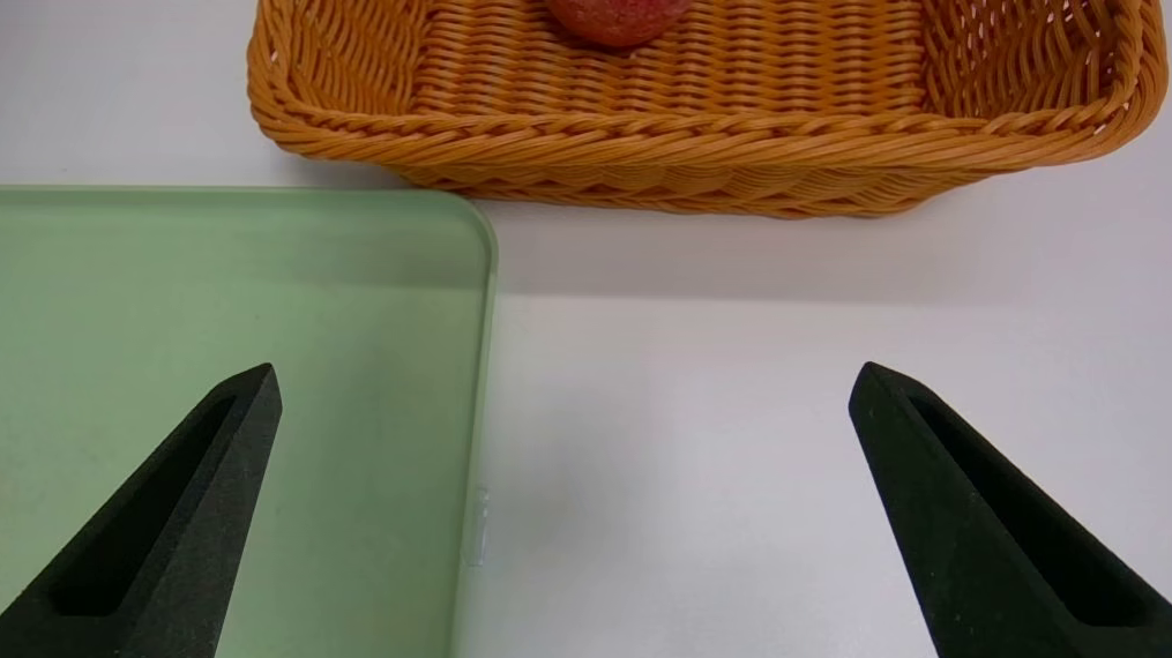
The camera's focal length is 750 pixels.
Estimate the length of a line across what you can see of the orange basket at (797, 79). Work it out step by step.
Physical span ≈ 28.6 cm
Opposite edges: (252, 108), (1157, 108)
Span in pixels = 1157 - 252 = 905 px
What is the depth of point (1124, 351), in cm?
29.1
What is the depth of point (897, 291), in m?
0.31
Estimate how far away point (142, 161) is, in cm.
36.8
